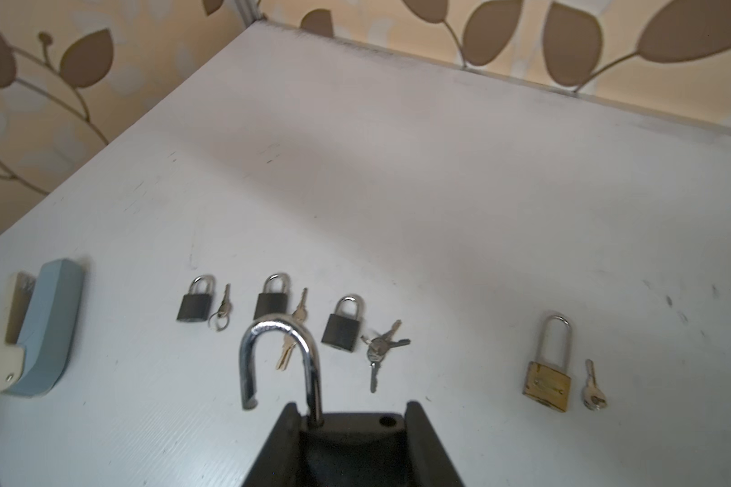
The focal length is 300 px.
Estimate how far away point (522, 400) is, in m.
0.252
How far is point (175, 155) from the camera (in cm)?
49.5
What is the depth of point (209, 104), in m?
0.547
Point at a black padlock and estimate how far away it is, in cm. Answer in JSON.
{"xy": [196, 302], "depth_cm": 34.3}
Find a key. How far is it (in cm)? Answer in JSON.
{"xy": [284, 362], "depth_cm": 30.2}
